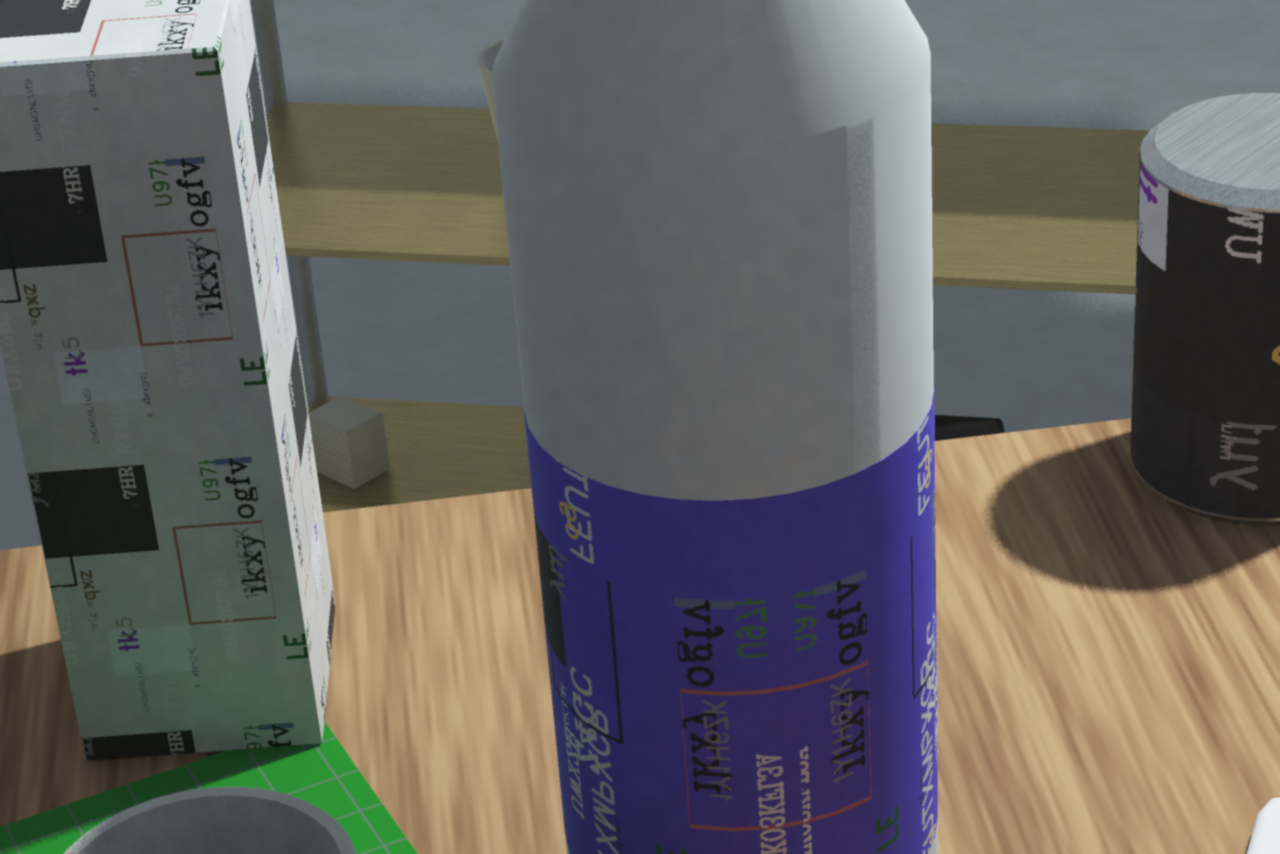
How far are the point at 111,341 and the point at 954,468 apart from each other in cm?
28.7

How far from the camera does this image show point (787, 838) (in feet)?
1.970

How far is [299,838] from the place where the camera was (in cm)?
58.9

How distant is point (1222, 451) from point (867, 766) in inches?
9.67

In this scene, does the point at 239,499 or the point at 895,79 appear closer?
the point at 895,79

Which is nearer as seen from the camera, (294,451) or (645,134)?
(645,134)

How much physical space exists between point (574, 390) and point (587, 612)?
55 mm

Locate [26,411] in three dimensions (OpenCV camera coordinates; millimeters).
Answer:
(-155, -4, 695)

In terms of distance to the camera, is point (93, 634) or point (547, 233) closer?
point (547, 233)

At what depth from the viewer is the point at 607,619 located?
58.3 cm

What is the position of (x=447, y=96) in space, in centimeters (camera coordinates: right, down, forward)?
(-22.6, -38.8, 323.7)

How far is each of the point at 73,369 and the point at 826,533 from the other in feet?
0.728

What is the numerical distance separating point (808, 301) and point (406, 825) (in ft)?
0.797

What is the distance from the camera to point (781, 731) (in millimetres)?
586

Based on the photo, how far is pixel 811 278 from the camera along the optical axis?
21.03 inches

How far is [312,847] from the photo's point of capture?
587 millimetres

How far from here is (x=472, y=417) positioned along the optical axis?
2080 mm

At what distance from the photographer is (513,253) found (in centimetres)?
56.3

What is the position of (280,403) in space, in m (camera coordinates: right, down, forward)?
(-0.093, -0.006, 0.716)

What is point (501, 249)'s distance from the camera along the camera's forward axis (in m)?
1.771

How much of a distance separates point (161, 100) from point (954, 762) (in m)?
0.268
